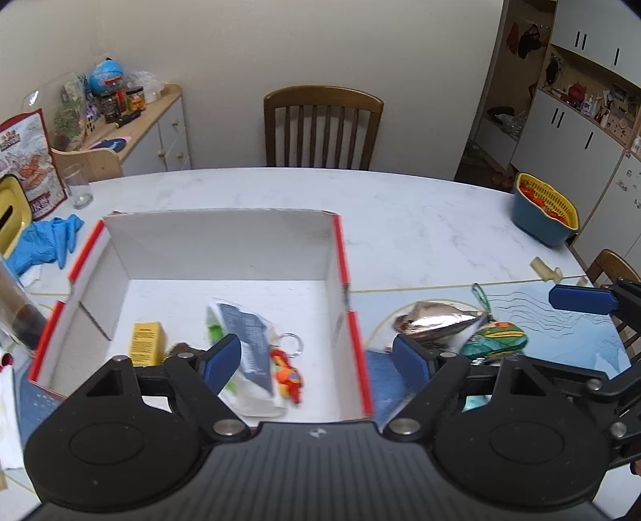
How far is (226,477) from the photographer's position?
42 mm

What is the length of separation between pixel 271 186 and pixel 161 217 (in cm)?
26.1

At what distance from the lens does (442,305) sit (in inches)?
12.47

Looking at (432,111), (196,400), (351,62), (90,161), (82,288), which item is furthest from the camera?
(432,111)

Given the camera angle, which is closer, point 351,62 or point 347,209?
point 347,209

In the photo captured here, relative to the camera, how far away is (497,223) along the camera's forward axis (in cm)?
53.1

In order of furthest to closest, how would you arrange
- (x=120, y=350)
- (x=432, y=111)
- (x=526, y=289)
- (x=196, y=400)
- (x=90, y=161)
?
(x=432, y=111) > (x=90, y=161) > (x=526, y=289) > (x=120, y=350) > (x=196, y=400)

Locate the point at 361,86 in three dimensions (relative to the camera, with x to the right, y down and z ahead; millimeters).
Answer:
(174, -716, 1025)

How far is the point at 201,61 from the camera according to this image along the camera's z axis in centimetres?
85.9

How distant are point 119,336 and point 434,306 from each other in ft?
1.226

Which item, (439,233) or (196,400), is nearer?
(196,400)

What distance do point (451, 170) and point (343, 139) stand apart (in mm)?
617

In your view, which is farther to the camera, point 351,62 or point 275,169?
point 351,62

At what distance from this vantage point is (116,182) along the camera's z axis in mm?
522

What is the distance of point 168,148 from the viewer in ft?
2.805

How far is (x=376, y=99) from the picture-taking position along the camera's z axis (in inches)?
38.60

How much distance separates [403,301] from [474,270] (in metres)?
0.152

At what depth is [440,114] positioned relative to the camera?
1135 millimetres

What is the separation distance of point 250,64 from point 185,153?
17.27 inches

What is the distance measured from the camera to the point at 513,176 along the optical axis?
2233 mm

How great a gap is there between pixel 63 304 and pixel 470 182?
103.89 inches

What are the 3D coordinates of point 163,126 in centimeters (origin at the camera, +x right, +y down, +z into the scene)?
(-49.0, -45.0, 79.2)

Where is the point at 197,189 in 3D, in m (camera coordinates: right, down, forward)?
(-0.221, -0.143, 0.510)
